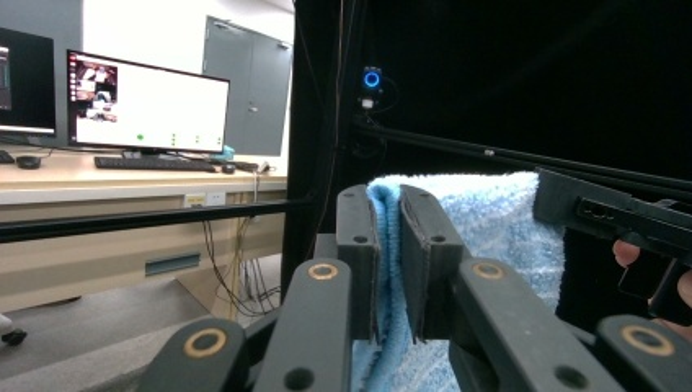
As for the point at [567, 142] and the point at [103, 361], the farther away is the point at [103, 361].
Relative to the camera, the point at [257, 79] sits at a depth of 4.538 m.
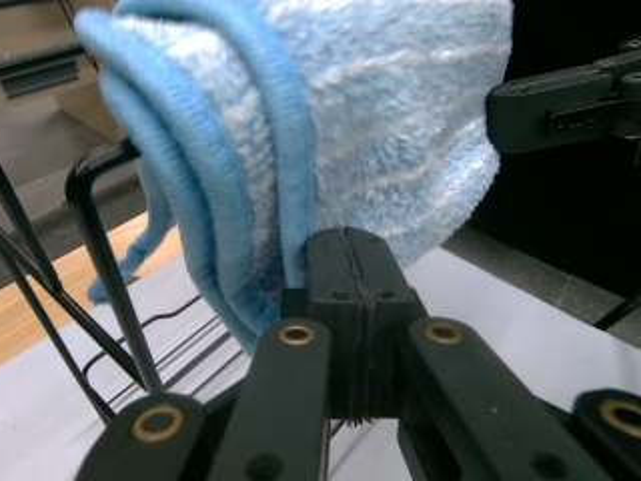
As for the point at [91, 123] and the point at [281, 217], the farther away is the point at [91, 123].
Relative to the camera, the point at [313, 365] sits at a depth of 0.061 m.
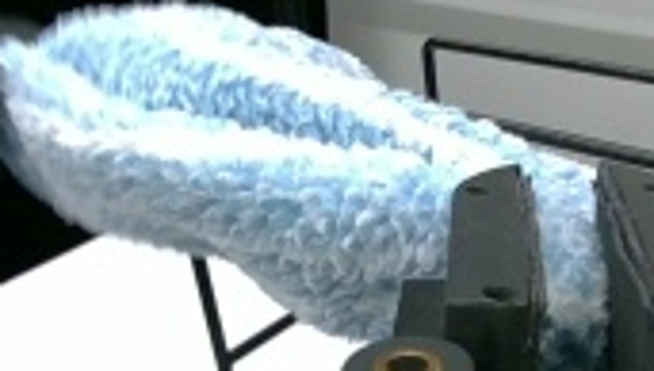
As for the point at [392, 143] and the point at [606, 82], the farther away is the point at [606, 82].
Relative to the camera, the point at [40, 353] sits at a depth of 0.632 m.
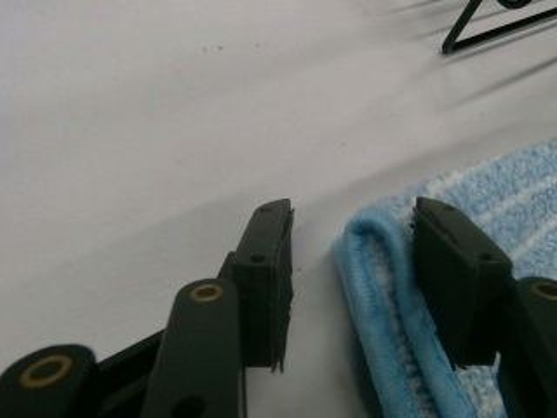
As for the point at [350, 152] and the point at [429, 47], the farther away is the point at [429, 47].
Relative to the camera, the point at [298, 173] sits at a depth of 0.134 m.
